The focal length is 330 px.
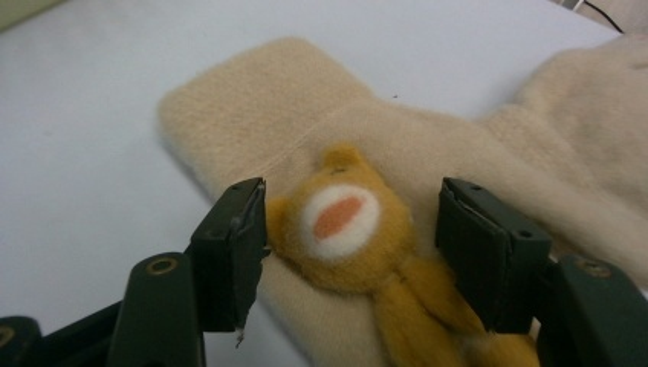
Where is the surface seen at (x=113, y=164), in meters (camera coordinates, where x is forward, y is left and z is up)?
(0.131, 0.083, 0.007)

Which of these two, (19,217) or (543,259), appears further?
(19,217)

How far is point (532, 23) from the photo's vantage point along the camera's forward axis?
0.191 metres

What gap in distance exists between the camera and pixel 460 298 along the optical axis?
94 mm

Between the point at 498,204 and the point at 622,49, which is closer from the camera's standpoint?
the point at 498,204

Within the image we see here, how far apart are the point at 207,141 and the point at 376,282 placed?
7.9 centimetres

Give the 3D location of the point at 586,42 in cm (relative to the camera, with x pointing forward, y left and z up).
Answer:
(18.6, -14.8, 8.0)

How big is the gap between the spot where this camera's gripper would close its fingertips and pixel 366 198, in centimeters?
1.5

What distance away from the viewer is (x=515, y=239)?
65mm

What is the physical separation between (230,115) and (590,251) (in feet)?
0.421

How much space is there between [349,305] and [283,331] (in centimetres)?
2.5

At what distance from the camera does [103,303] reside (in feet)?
0.356

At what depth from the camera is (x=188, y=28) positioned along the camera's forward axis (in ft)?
0.551

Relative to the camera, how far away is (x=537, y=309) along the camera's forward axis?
0.065m

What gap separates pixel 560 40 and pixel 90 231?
0.810 ft

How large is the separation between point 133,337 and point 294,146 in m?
0.085

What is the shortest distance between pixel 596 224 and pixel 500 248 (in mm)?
58

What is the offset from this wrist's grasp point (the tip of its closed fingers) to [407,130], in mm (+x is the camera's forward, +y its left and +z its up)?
(6, -21, 25)

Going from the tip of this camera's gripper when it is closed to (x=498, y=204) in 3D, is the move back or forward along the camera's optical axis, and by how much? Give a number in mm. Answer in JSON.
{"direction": "back", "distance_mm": 35}

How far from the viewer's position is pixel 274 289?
0.105 m

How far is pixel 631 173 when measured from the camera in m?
0.116

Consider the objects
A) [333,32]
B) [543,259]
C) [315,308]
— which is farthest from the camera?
[333,32]

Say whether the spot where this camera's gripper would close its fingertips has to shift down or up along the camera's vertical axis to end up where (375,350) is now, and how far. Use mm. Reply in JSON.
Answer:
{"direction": "down", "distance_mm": 42}

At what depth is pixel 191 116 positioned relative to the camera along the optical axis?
0.128 metres

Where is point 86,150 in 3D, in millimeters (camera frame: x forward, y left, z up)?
(133, 96, 13)

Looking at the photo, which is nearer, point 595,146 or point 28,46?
point 595,146

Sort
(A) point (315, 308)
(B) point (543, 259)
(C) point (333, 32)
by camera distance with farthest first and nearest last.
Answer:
(C) point (333, 32), (A) point (315, 308), (B) point (543, 259)
